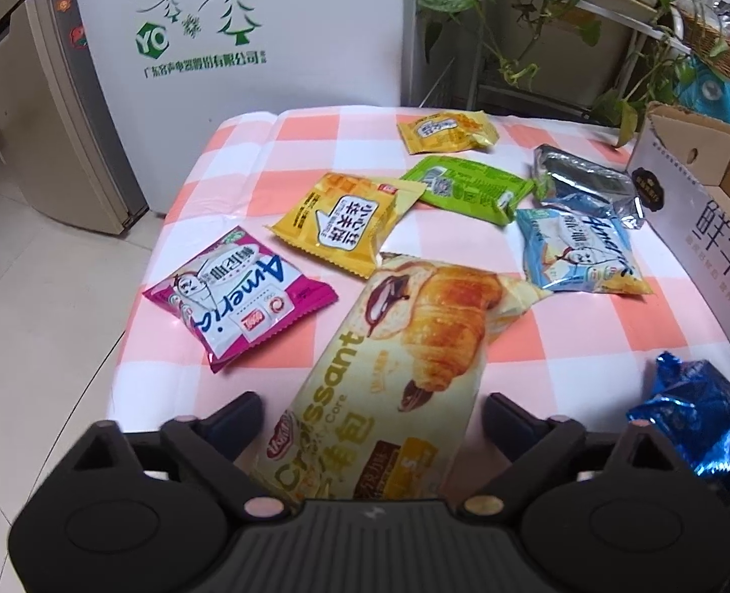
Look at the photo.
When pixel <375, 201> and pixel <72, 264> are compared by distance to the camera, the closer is pixel <375, 201>.
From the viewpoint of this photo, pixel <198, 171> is 28.8 cm away.
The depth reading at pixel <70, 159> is 51.2 cm.
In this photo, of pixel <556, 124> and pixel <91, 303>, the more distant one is pixel <91, 303>.
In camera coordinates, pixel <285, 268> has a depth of 18.5 cm.
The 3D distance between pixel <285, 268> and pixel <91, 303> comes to 62.0 cm.
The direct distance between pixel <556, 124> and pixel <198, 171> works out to 38.5 cm.
